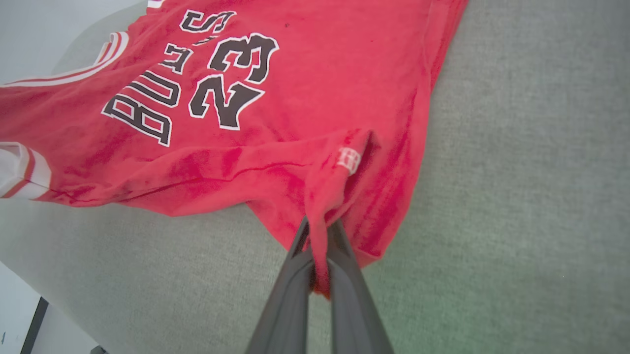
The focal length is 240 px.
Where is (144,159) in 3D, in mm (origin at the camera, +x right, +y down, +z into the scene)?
(-151, -14, 215)

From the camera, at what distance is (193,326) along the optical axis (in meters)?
0.175

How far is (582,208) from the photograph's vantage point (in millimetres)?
115

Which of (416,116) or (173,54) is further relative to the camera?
(173,54)

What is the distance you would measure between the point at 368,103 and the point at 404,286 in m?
0.111

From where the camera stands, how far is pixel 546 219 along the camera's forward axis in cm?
11.8

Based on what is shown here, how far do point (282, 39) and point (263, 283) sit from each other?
19.0cm

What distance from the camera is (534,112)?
5.27 inches

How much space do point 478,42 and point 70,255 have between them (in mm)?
428

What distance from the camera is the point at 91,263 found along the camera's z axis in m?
0.238

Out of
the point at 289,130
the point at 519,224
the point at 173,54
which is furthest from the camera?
the point at 173,54

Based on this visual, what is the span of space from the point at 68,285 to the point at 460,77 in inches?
16.20

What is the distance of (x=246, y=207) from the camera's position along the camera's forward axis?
0.574 ft

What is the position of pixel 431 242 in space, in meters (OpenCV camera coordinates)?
(0.064, 0.037, 0.132)

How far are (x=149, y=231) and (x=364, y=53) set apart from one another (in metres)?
0.229

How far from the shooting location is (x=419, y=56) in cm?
15.7

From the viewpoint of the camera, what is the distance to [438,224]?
133 mm

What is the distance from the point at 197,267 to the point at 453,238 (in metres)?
0.176

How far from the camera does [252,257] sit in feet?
0.549

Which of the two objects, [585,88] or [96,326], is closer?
[585,88]

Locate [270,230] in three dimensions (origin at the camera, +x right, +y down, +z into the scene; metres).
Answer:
(-0.028, 0.037, 0.160)

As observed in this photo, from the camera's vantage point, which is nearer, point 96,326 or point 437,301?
point 437,301

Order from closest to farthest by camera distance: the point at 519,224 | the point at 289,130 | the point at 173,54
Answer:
1. the point at 519,224
2. the point at 289,130
3. the point at 173,54
